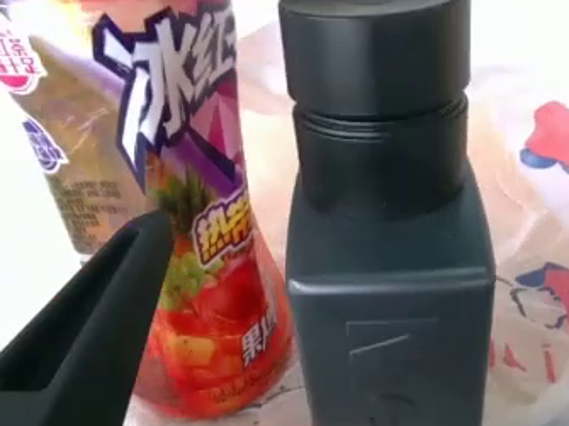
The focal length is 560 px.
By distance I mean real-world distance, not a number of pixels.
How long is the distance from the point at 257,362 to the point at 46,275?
15.6 centimetres

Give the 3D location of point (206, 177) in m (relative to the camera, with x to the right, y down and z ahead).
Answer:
(-0.019, -0.009, 0.148)

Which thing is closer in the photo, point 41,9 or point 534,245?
point 41,9

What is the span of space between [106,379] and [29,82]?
0.07 m

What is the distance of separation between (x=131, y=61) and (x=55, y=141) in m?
0.03

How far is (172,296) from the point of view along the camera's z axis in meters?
0.16

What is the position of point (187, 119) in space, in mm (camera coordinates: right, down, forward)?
(-22, -22, 136)

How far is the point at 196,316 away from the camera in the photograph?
16.3 centimetres

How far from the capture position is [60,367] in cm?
8.9

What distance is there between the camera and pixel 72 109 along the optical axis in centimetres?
12.4

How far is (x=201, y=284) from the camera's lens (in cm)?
16.0

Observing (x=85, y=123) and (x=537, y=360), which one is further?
(x=537, y=360)

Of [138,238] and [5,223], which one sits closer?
[138,238]

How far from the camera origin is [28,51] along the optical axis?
11.6 centimetres

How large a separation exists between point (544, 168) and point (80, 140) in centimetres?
15.1

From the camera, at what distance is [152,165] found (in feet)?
0.45

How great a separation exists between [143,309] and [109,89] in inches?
1.86

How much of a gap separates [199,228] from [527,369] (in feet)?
0.37

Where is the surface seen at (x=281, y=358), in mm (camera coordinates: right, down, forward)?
(-1, 52, 194)

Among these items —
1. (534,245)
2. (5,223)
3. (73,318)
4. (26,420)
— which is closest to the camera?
(26,420)

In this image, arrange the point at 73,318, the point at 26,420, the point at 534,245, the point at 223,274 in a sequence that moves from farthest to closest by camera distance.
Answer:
the point at 534,245 → the point at 223,274 → the point at 73,318 → the point at 26,420

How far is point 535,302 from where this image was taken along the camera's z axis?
0.19m

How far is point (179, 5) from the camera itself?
12.2cm
